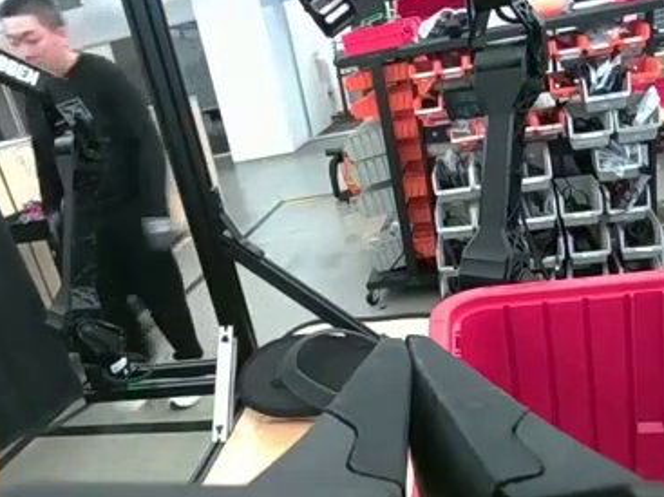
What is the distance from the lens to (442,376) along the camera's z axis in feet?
0.278

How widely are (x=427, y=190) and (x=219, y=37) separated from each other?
11.888 ft

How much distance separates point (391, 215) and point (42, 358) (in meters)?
1.743

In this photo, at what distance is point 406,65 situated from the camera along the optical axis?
2.470 metres

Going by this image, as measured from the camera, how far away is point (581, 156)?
7.286 feet

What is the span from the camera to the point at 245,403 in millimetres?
757

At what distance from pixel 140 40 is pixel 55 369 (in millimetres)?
2349

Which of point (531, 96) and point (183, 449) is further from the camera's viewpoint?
point (183, 449)

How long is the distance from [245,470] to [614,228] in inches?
78.44

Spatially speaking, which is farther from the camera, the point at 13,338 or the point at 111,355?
the point at 13,338

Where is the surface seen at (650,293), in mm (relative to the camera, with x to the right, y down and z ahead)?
(256, 36, 461)

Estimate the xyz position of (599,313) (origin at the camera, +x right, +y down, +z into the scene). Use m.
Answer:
(0.220, 0.054, 0.474)

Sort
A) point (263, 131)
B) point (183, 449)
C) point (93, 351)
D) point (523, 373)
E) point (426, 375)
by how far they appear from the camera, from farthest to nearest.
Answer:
1. point (263, 131)
2. point (183, 449)
3. point (93, 351)
4. point (523, 373)
5. point (426, 375)

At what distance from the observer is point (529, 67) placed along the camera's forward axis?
689 millimetres

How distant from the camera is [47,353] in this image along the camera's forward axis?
2616 millimetres

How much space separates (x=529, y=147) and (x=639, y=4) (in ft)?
1.940

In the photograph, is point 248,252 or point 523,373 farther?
point 248,252

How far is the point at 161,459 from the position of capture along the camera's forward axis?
2.127 meters

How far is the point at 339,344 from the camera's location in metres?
0.744

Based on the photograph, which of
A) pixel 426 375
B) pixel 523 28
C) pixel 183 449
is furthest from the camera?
pixel 183 449

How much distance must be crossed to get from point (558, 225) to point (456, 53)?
0.765 m

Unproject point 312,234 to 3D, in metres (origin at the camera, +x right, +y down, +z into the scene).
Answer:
(-0.142, -0.101, 4.228)

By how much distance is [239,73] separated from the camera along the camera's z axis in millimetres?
5593
